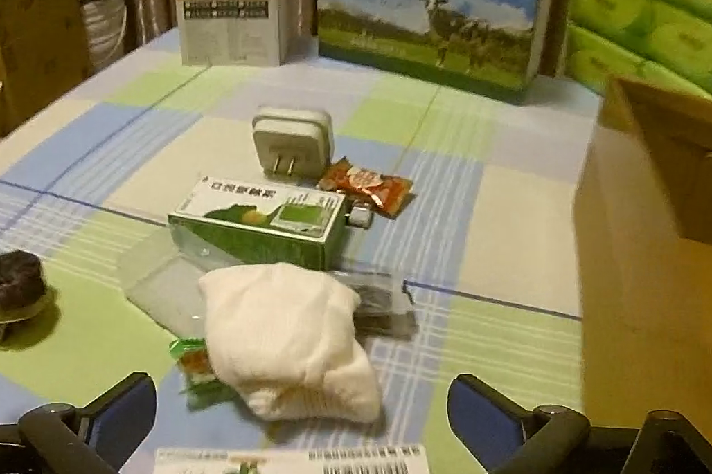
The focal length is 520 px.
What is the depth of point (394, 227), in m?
0.387
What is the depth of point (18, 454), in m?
0.076
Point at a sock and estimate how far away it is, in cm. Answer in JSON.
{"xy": [296, 346], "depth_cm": 24.2}
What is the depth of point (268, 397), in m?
0.240
